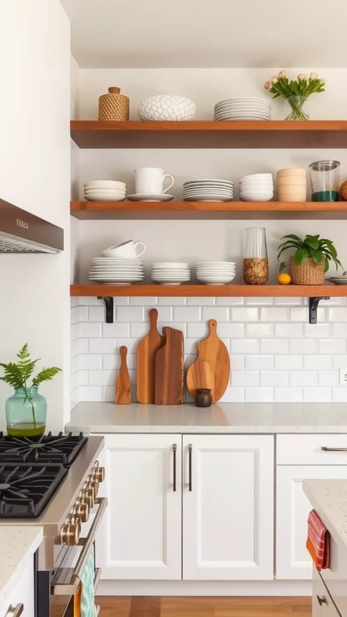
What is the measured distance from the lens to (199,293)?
9.89 feet

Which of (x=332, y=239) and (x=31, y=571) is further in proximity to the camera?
(x=332, y=239)

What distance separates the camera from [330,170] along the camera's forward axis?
3.08 meters

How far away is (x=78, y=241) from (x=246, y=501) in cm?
160

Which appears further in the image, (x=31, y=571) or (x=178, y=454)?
(x=178, y=454)

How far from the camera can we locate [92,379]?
11.0 ft

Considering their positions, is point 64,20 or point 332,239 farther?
point 332,239

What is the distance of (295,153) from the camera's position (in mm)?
3355

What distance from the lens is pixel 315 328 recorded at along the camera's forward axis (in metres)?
3.34

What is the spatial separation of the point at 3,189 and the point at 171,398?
5.32ft

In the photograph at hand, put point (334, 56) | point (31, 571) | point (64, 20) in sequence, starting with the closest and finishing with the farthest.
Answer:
1. point (31, 571)
2. point (64, 20)
3. point (334, 56)

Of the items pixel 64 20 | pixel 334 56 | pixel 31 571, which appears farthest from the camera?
pixel 334 56

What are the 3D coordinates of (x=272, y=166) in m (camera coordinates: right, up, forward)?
(0.54, 0.78, 3.35)

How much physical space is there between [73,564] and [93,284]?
5.70 feet

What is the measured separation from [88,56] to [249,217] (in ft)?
3.88

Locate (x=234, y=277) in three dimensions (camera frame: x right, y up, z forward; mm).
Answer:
(309, 158, 3115)

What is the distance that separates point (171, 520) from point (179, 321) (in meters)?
1.07

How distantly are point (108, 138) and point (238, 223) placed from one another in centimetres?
83

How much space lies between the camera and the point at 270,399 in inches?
131

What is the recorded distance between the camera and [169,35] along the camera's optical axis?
2.91 m

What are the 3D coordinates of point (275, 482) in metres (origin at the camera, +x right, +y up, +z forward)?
(0.46, -0.79, 2.77)

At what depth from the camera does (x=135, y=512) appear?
278cm

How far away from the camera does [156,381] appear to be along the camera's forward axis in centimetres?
325
